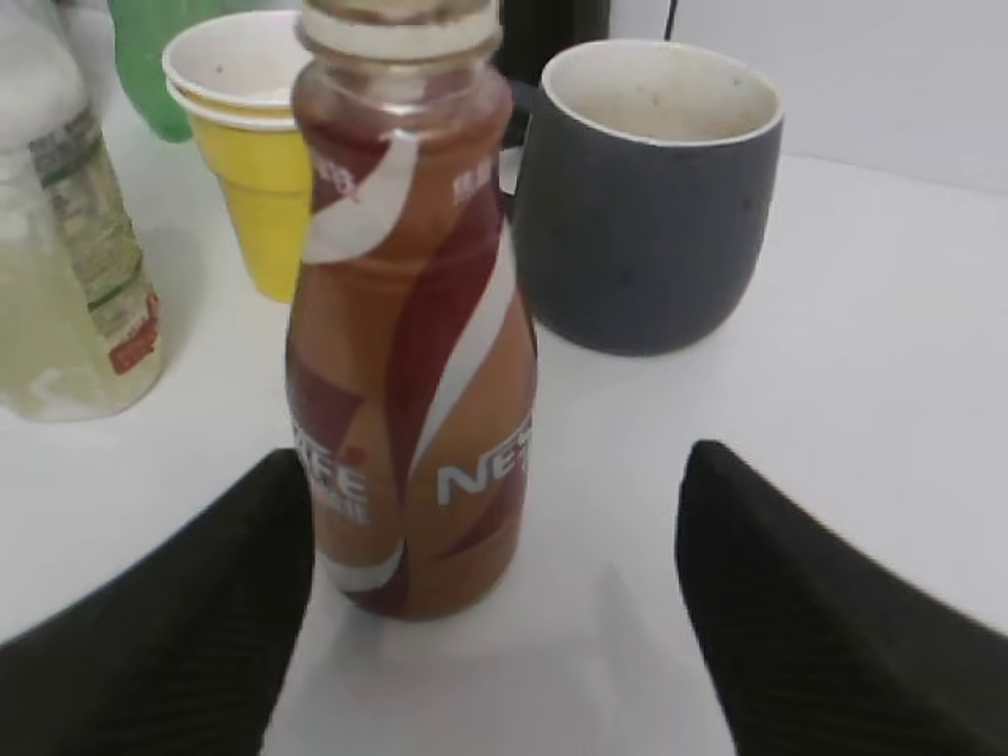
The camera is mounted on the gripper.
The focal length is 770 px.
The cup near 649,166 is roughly 8.2 cm across.
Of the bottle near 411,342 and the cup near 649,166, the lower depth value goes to the bottle.
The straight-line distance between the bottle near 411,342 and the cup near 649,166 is 11.5 cm.
